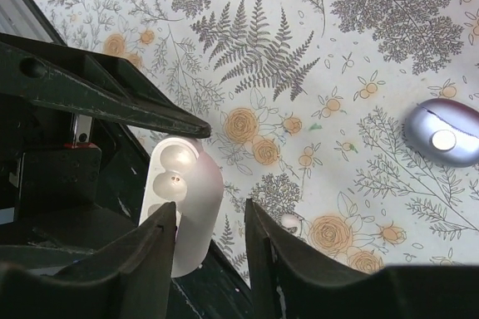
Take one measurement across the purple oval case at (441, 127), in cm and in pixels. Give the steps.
Physical size ≈ 5.2 cm
Edges: (441, 99), (441, 164)
Size in the image = 164 - 99 = 65 px
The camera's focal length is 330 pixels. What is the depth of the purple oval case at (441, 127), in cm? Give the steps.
Distance from the camera = focal length × physical size / size in the image = 330 × 5.2 / 65 = 26.4 cm
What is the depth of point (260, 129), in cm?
35.3
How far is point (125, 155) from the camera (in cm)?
44.0
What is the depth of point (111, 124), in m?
0.447
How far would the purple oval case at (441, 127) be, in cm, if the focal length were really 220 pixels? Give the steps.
Distance from the camera = focal length × physical size / size in the image = 220 × 5.2 / 65 = 17.6 cm
